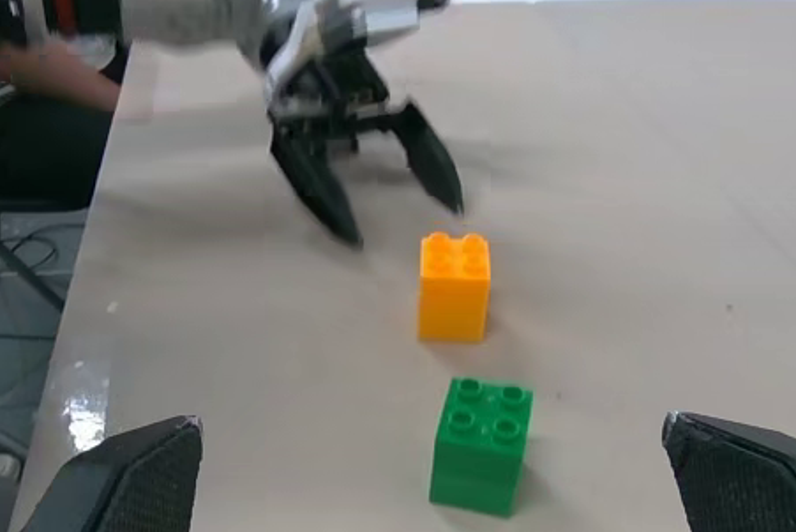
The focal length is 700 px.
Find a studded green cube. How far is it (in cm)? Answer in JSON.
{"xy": [486, 419], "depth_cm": 24.0}
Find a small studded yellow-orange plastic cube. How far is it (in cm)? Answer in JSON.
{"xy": [454, 260], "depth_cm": 30.8}
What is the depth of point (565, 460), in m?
0.273
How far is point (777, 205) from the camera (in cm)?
41.4
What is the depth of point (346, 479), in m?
0.267
